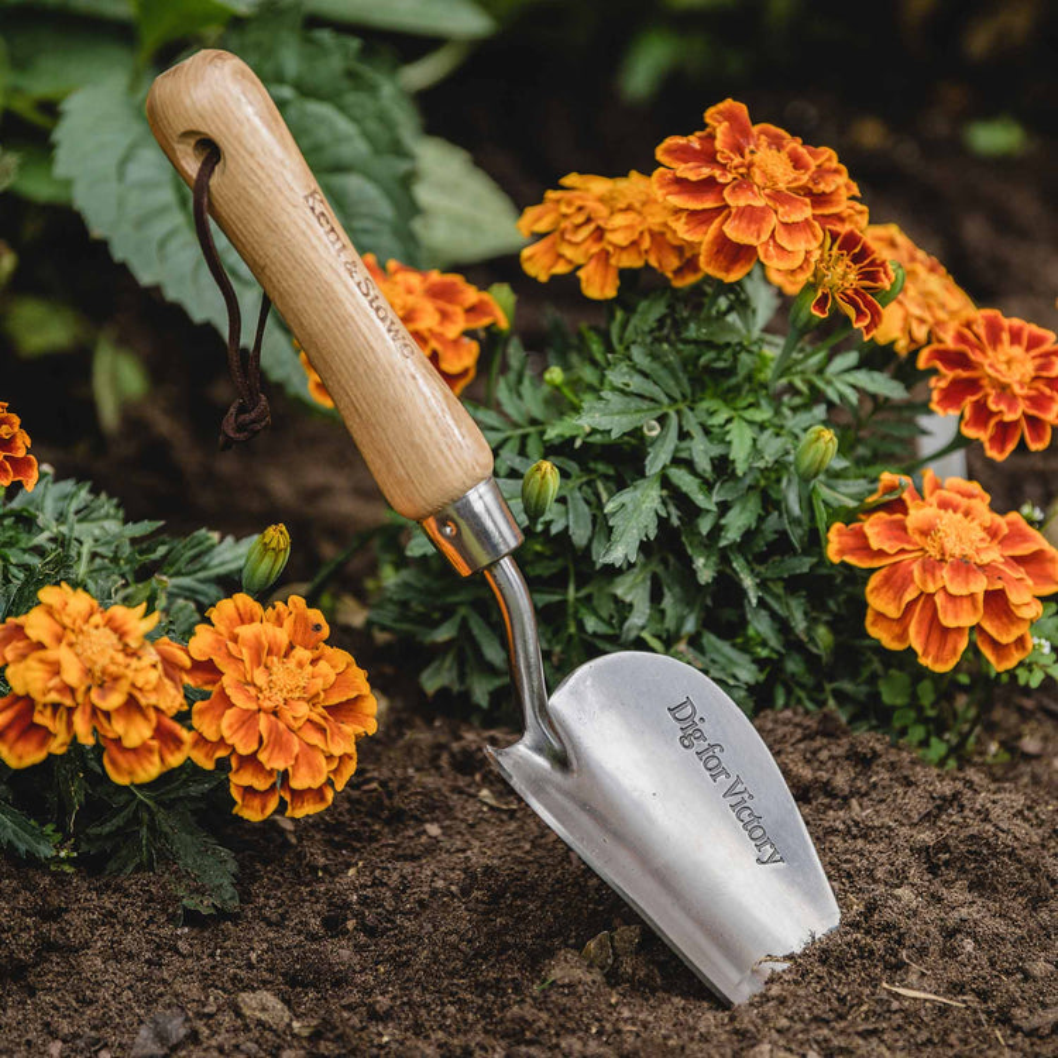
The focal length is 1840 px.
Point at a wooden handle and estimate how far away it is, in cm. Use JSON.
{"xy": [320, 284], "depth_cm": 46.3}
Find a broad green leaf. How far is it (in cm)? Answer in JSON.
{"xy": [326, 136], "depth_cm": 64.1}
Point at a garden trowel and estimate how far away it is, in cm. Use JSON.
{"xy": [436, 467], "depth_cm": 46.3}
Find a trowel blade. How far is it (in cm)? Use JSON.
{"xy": [679, 816], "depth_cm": 48.2}
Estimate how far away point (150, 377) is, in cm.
73.5
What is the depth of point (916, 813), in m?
0.497
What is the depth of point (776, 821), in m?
0.480
